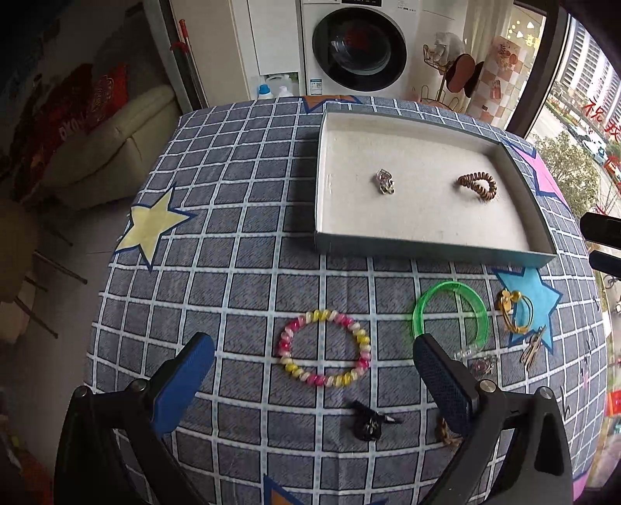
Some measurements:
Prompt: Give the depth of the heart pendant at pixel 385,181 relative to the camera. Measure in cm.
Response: 24.3

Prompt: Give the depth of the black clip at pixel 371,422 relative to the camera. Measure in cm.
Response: 15.1

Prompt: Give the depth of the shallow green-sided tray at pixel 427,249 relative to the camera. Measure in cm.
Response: 19.0

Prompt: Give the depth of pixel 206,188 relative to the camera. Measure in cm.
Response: 26.6

